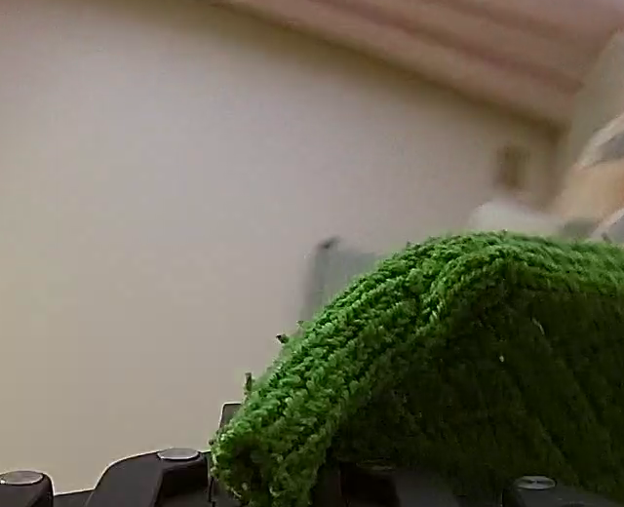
The depth at the spot at <396, 14> is 2.04m.
From where the picture was taken, the spot at <78, 70> is about 2.01m away.
The z-distance from the camera to the spot at <3, 272> is 1.62m.
